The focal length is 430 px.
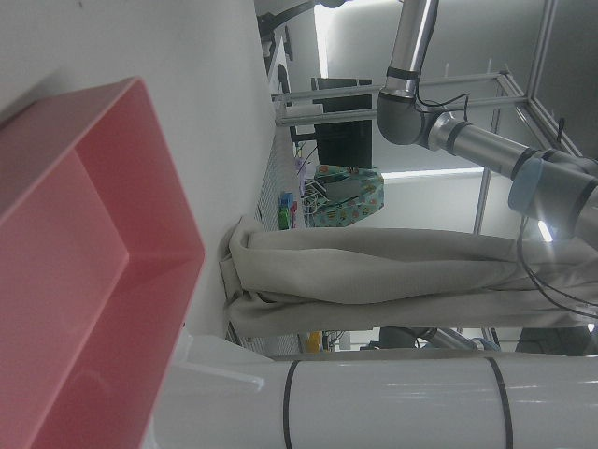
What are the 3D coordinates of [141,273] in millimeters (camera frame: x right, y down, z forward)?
(-198, 63, 534)

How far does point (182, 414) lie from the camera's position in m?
0.56

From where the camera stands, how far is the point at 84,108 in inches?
14.08

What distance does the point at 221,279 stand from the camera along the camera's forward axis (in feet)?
3.02

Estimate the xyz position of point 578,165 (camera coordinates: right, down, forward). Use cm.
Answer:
(59.6, -12.3, 92.5)

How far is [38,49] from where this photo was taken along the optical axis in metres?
0.41

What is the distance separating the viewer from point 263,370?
582mm

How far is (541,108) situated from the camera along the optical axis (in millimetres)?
1392

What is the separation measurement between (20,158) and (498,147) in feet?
3.27

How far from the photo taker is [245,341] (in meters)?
1.06

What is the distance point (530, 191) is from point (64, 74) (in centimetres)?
80.5

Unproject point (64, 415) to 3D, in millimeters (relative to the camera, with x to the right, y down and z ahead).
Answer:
(-219, 179, 398)

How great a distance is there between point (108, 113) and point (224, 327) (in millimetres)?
588

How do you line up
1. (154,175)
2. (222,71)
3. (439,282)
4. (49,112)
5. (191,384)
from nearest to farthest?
(49,112) → (154,175) → (191,384) → (439,282) → (222,71)

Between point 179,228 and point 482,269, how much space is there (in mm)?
671

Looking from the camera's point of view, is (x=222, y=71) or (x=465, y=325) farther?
(x=222, y=71)

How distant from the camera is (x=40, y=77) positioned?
415mm

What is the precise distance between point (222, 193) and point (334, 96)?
1069mm

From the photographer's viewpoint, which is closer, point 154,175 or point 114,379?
point 114,379

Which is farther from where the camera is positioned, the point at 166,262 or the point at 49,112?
the point at 166,262

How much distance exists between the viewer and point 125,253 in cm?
54.9

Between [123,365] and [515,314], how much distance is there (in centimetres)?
77.9

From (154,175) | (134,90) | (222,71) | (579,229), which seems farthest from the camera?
(222,71)
